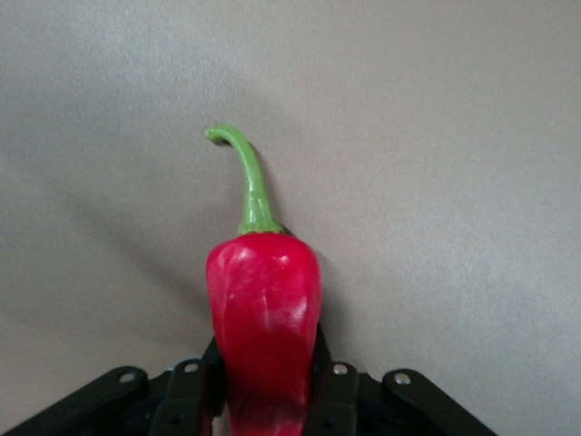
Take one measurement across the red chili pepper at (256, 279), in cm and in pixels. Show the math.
Actual size ≈ 3.9 cm
Endpoints: (207, 280), (320, 279)
Size in pixels = sqrt((320 - 207)^2 + (280 - 279)^2) = 113 px
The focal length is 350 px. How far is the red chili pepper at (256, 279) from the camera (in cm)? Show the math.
Depth = focal length * actual size / size in pixels = 350 * 3.9 / 113 = 12.1 cm
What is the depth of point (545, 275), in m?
0.145
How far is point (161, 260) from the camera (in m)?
0.151
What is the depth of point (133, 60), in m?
0.145
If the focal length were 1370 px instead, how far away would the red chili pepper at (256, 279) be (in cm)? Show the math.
Depth = focal length * actual size / size in pixels = 1370 * 3.9 / 113 = 47.3 cm
